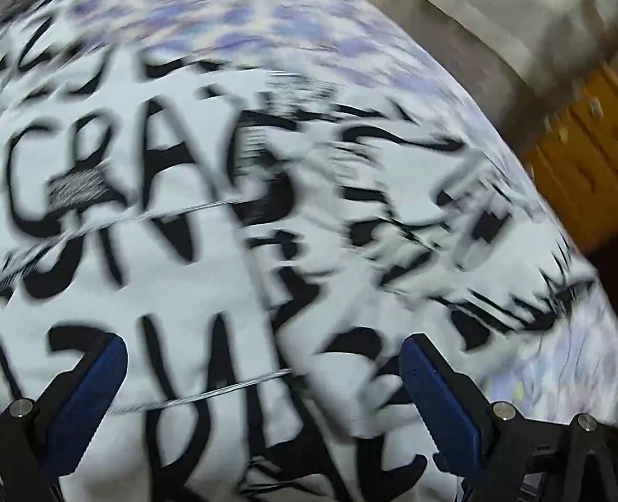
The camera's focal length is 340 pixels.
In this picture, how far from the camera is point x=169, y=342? Its depth is about 14.4 cm.
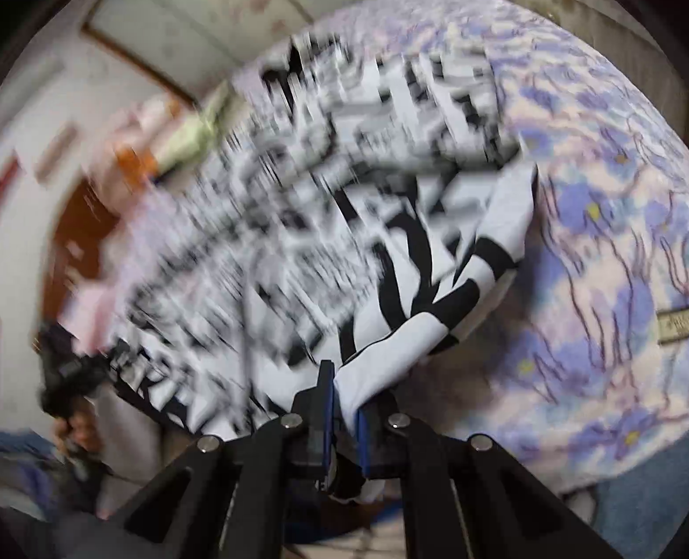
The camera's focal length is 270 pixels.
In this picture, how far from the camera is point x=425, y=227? Its depth is about 19.4 cm.
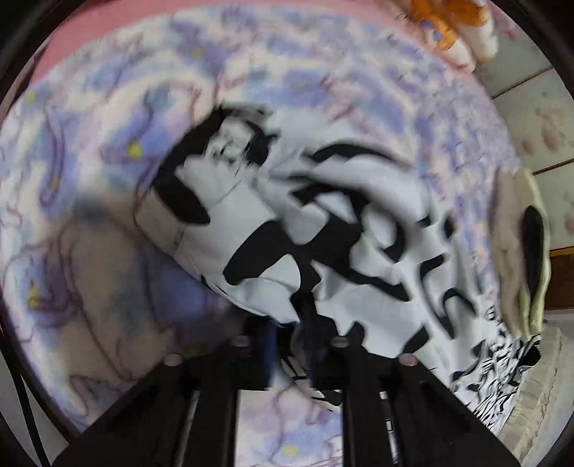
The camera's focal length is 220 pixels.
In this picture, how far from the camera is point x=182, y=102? Its depth is about 10.1 cm.
